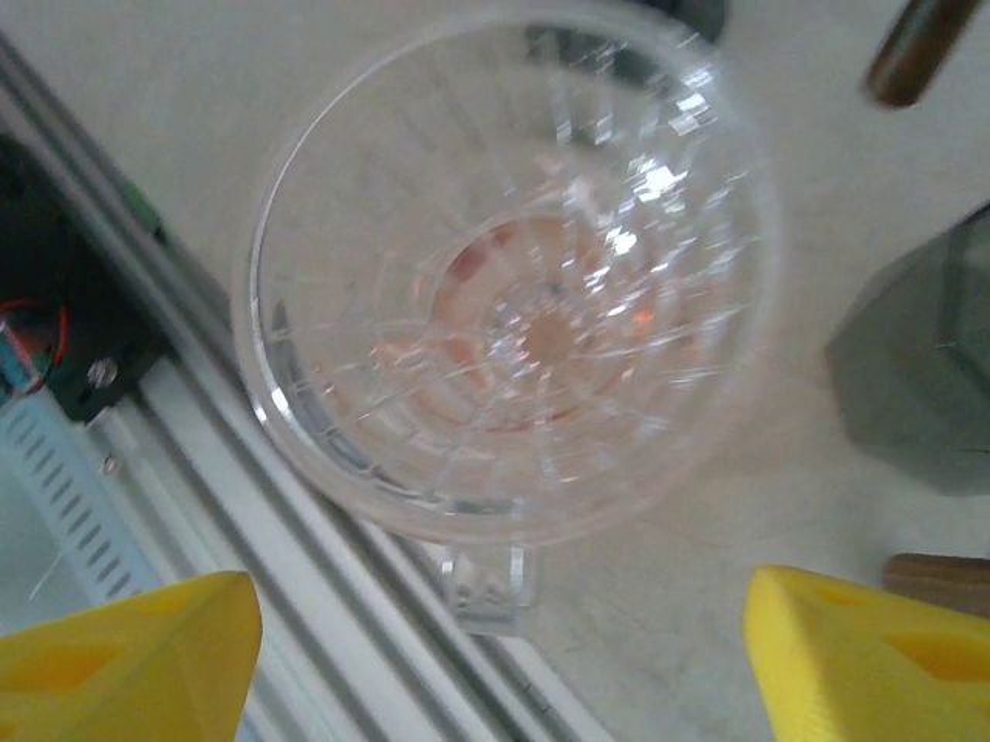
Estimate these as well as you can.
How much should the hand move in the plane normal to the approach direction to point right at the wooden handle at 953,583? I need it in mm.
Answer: Right 132 mm, down 58 mm.
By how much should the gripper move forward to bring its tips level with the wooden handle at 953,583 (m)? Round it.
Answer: 0.06 m.
